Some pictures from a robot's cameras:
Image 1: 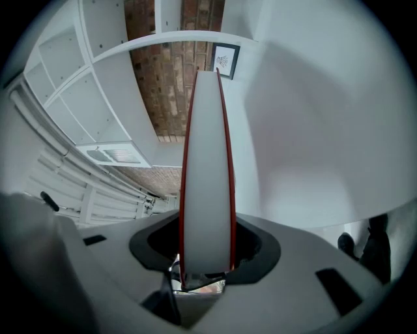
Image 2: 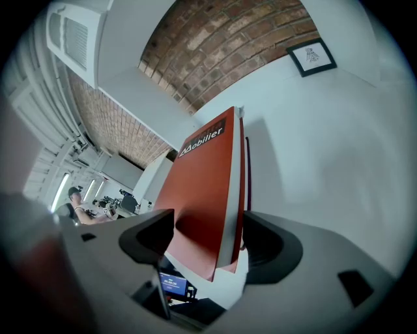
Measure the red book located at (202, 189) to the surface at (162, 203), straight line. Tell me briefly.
Around 0.07 metres.
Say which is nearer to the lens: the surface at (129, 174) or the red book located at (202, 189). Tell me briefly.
Closer: the red book located at (202, 189)
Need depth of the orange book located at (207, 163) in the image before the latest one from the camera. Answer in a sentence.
The orange book located at (207, 163) in the image before the latest one sits about 0.09 metres away.
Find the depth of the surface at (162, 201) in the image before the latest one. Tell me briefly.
About 3.64 metres from the camera.
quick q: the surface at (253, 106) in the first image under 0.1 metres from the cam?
No.
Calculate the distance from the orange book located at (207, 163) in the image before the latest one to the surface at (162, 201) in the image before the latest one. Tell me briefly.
About 4.27 metres apart.
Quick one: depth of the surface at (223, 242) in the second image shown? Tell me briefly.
Roughly 0.06 metres from the viewpoint.
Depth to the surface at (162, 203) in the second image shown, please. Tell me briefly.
Around 0.13 metres.
